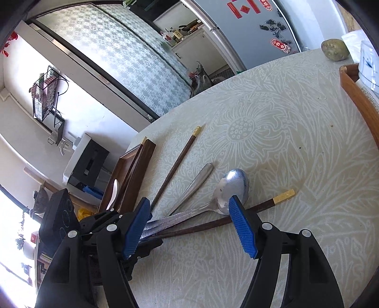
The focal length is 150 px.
Q1. Tell me which of the point at <83, 210> and the point at <171, 158> is more distant from the lens.
(a) the point at <83, 210> (b) the point at <171, 158>
A1. a

Q2. So how far away from us is the crossing chopstick seen at <283, 195> in this picture?
(a) 20.3 centimetres (b) 11.1 centimetres
A2. b

Q3. Say how much deeper the point at <107, 172> sits than the point at <253, 111>.
(a) 96.6 centimetres (b) 166.6 centimetres (c) 56.0 centimetres (d) 32.5 centimetres
A3. a

Q4. Who's closer to the camera, the point at <212, 84> or the point at <154, 105>?
(a) the point at <212, 84> (b) the point at <154, 105>
A4. b

Q5. Determine the distance from the crossing chopstick seen at <283, 195> to the point at <212, 84>.
(a) 67.1 centimetres (b) 181.7 centimetres (c) 110.4 centimetres
A5. b

Q6. What depth does the camera see the point at <219, 143> at?
(a) 127.0 centimetres (b) 21.8 centimetres (c) 39.2 centimetres (d) 70.5 centimetres
A6. b

